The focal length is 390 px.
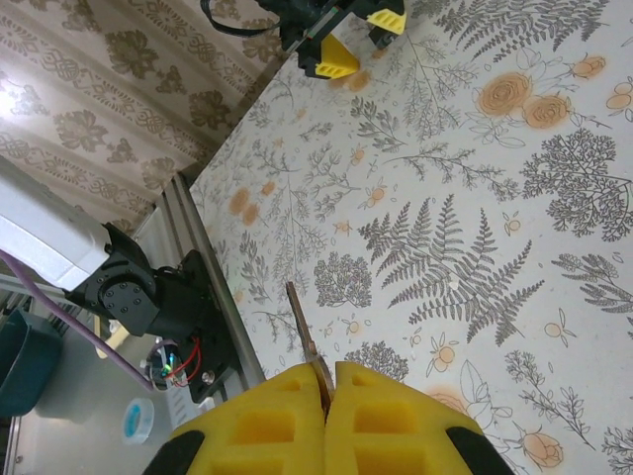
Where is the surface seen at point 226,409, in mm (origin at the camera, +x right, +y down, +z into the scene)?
(-17, 32, 71)

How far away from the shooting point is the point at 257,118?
0.56 meters

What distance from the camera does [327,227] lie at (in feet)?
1.25

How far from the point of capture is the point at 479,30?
0.35 metres

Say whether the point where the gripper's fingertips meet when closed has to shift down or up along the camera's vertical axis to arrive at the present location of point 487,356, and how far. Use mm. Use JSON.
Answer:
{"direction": "down", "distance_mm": 40}

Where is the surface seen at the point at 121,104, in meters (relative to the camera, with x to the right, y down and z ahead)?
(-0.303, -0.203, 0.585)

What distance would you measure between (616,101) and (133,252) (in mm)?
415

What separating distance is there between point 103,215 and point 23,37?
0.924ft

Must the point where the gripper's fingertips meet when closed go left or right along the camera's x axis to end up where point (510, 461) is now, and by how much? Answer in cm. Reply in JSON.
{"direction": "right", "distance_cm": 10.7}

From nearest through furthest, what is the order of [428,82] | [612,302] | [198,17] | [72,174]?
[612,302], [428,82], [198,17], [72,174]

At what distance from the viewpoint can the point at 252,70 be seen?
642 mm

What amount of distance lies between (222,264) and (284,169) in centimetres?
14.0

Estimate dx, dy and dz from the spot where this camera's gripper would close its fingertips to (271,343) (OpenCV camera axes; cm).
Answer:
(-4.7, 6.7, 27.9)

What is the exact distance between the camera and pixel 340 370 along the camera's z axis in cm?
8.6

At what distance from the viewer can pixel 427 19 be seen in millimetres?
402

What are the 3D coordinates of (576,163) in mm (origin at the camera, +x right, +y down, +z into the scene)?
(169, -48, 252)

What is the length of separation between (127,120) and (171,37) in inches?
5.67

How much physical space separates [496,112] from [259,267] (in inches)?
10.81

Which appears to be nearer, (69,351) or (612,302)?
(612,302)

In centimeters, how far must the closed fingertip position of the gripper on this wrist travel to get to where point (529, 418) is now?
18.4

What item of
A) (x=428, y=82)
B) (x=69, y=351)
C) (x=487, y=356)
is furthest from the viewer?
(x=69, y=351)

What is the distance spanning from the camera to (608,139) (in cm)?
24.5

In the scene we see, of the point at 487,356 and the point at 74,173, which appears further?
the point at 74,173

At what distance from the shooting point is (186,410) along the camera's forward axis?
41.8 centimetres

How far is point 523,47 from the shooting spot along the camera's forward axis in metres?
0.31

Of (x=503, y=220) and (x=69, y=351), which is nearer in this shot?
(x=503, y=220)

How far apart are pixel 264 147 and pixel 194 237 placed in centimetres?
16.1
